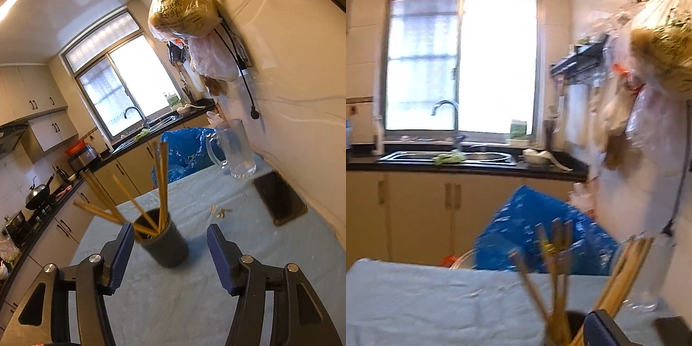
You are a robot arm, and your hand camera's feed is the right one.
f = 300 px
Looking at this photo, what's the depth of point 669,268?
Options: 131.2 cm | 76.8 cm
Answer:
76.8 cm
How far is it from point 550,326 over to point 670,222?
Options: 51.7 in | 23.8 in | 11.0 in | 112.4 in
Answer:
23.8 in
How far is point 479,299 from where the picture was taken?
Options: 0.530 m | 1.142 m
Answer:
0.530 m
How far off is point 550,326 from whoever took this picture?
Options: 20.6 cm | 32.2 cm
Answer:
32.2 cm
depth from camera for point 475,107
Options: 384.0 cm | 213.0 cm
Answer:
213.0 cm
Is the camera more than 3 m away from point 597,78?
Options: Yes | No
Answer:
No
